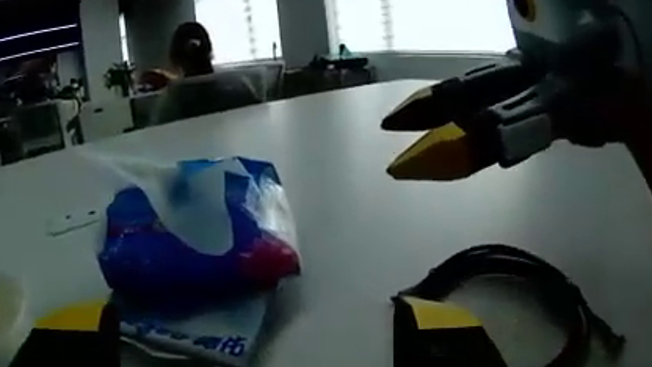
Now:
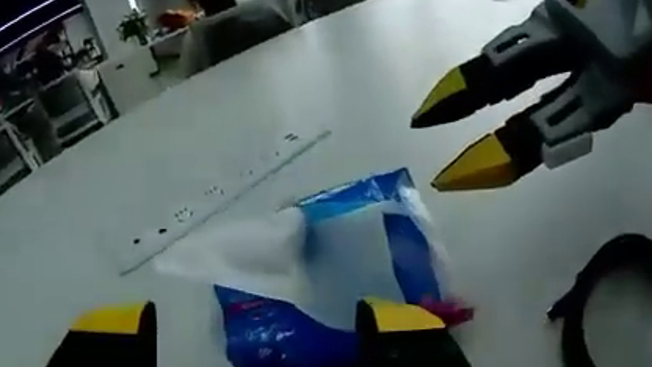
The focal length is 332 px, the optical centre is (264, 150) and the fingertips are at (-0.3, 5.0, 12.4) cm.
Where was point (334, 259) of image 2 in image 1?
[197, 201]
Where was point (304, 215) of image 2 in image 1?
[184, 171]
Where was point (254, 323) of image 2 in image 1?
[129, 237]
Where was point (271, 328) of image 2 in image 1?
[143, 244]
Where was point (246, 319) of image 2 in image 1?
[123, 232]
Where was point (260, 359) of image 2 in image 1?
[129, 269]
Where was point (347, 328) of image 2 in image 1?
[212, 253]
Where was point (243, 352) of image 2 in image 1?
[115, 259]
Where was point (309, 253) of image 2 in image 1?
[180, 195]
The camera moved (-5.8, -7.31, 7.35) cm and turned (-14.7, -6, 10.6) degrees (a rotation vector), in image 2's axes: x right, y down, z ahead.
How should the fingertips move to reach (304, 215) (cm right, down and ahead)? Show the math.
In image 1: (184, 171)
Lens distortion: small
With the camera's turn undone = (184, 171) rotated by (14.7, 6, -10.6) degrees = (217, 97)
Disparity in y = 97 − 215 = -118 px
Pixels from centre = 97 − 150 = -53 px
Depth = (focal length × move down − pixels from centre × move ahead) ÷ disparity = (332 × (-7.31) − (-53) × 7.35) ÷ (-118) = (-2426.92 − (-389.55)) ÷ (-118) = -2037.37 ÷ (-118) = 17.3 cm
Right of the camera ≈ 2.2 cm
Down from the camera ≈ 3.5 cm
From the fingertips = (right, down, depth) − fingertips = (2.2, 3.5, 17.3) − (-0.3, 5.0, 12.4) = (2.5, -1.5, 4.9) cm
Would closing now pinch that exact spot? no
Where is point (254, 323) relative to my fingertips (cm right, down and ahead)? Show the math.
In image 1: (129, 237)
Lens distortion: large, but it mostly cancels out here
With the camera's turn undone = (129, 237) rotated by (14.7, 6, -10.6) degrees = (182, 167)
Disparity in y = 167 − 323 = -156 px
Pixels from centre = 167 − 150 = 17 px
Depth = (focal length × move down − pixels from centre × move ahead) ÷ disparity = (332 × (-7.31) − 17 × 7.35) ÷ (-156) = (-2426.92 − 124.95) ÷ (-156) = -2551.87 ÷ (-156) = 16.4 cm
Right of the camera ≈ -0.5 cm
Down from the camera ≈ 9.5 cm
From the fingertips = (right, down, depth) − fingertips = (-0.5, 9.5, 16.4) − (-0.3, 5.0, 12.4) = (-0.2, 4.5, 4.0) cm
Would closing now pinch that exact spot? no
